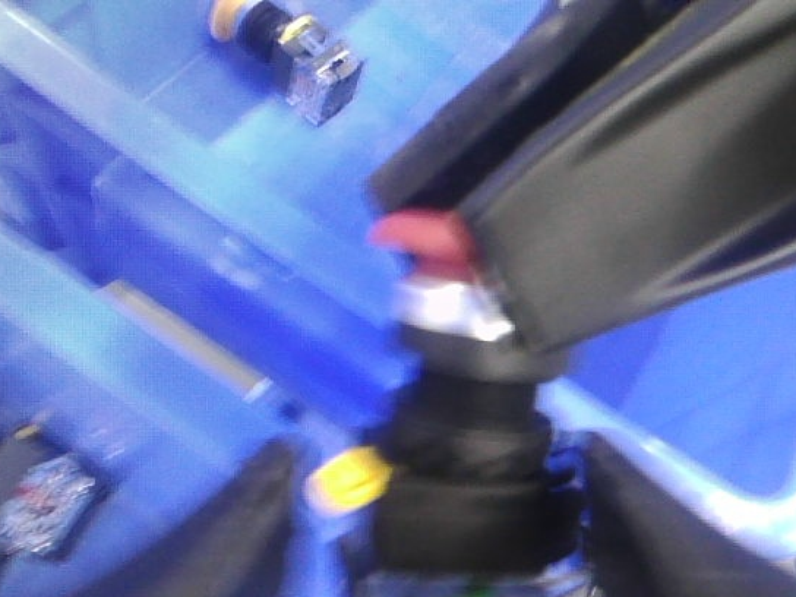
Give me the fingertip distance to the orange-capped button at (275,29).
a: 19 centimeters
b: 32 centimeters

b

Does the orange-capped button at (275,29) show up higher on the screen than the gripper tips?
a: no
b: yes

b

